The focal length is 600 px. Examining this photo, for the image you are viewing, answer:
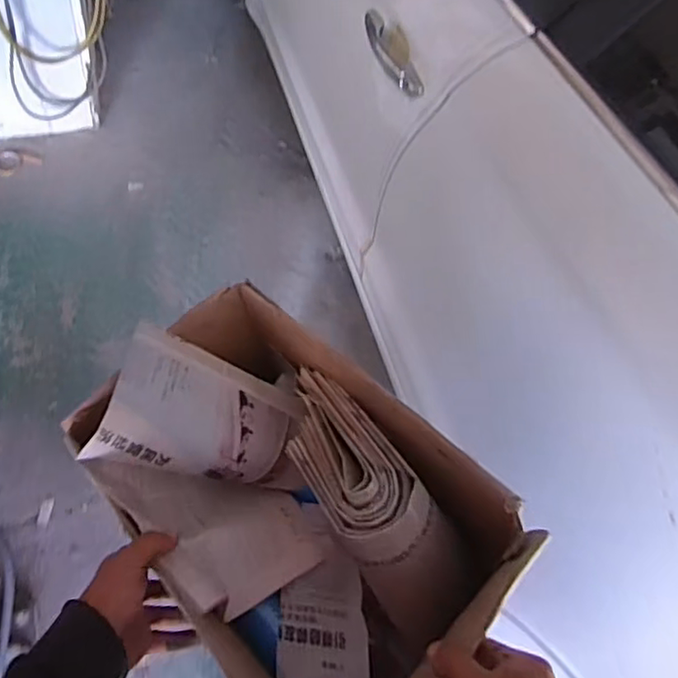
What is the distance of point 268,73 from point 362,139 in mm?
780

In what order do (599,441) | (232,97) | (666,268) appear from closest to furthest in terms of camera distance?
(666,268)
(599,441)
(232,97)

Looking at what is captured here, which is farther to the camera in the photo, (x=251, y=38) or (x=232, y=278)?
(x=251, y=38)

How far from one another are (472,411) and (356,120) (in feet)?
2.492

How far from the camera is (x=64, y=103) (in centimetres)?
168.9

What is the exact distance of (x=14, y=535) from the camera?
53.82 inches

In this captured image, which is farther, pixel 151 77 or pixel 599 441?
pixel 151 77

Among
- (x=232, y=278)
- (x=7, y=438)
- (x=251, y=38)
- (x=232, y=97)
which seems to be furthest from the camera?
(x=251, y=38)

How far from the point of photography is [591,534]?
0.879 m

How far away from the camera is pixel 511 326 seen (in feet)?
3.162

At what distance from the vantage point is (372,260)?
1.365 m

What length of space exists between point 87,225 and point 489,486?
4.918ft

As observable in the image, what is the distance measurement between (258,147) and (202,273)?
48.2cm

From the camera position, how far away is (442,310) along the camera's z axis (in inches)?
43.80

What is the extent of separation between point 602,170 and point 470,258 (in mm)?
267

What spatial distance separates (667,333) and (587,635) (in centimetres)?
41.2

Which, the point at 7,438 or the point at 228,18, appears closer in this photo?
the point at 7,438

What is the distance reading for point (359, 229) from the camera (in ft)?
4.795

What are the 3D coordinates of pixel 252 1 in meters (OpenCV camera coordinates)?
(-0.286, -1.136, 1.864)

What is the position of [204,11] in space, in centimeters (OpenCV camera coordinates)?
(-55.8, -137.8, 230.8)

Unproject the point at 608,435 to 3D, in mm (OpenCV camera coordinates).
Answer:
(322, 109, 837)

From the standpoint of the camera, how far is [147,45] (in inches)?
83.27

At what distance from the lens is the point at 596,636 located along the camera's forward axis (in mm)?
893
